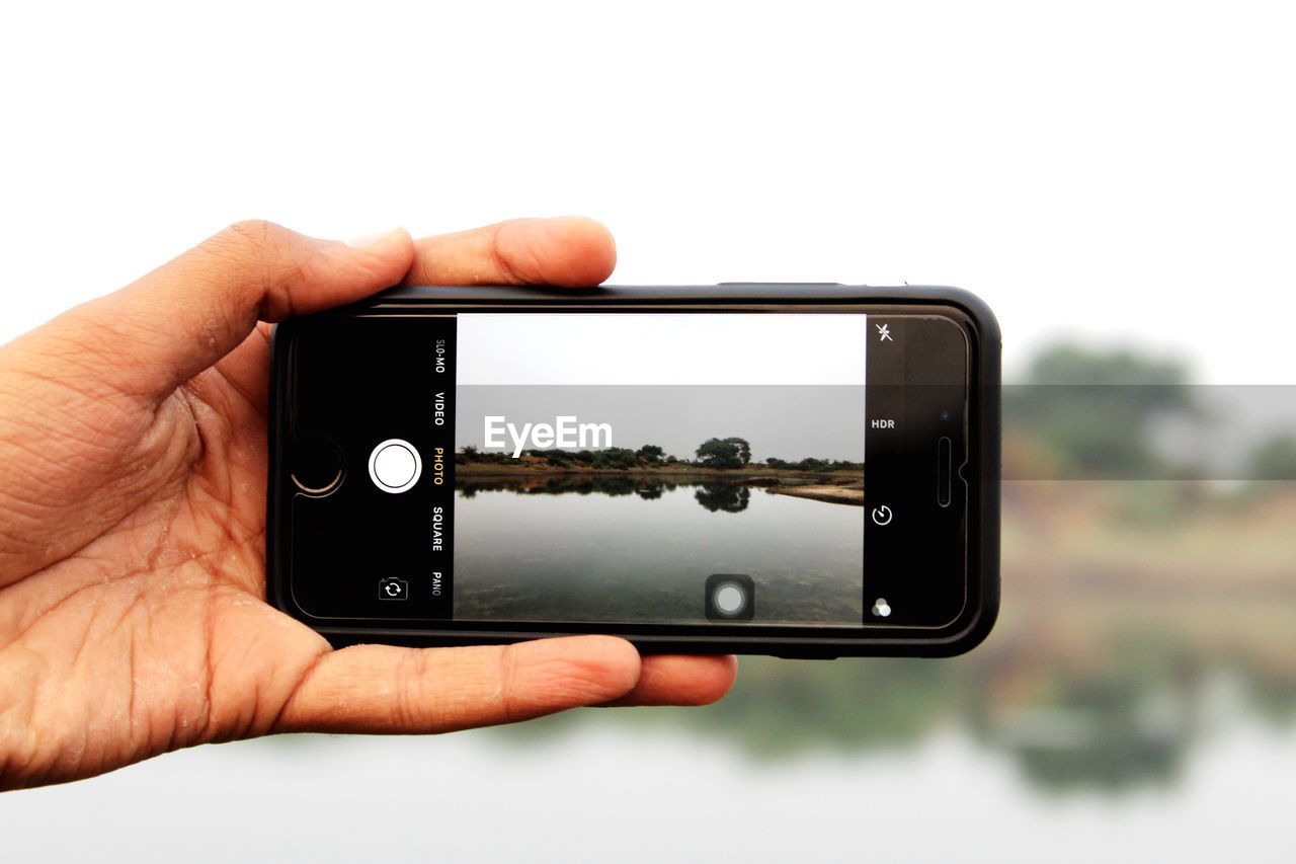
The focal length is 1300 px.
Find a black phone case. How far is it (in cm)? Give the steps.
Location: (685, 299)
Edge pixels: (271, 460), (996, 460)
Size in pixels = 996 - 271 = 725 px
Physical size: about 14.1 cm
Depth = focal length * physical size / size in pixels = 1300 * 14.1 / 725 = 25.3 cm
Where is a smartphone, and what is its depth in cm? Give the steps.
Location: (640, 466)
Edge pixels: (272, 466), (998, 471)
Size in pixels = sqrt((998 - 272)^2 + (471 - 466)^2) = 726 px
Physical size: about 14.1 cm
Depth = focal length * physical size / size in pixels = 1300 * 14.1 / 726 = 25.2 cm
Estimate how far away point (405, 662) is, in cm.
25.0
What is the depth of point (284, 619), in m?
0.253
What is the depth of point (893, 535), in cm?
24.9
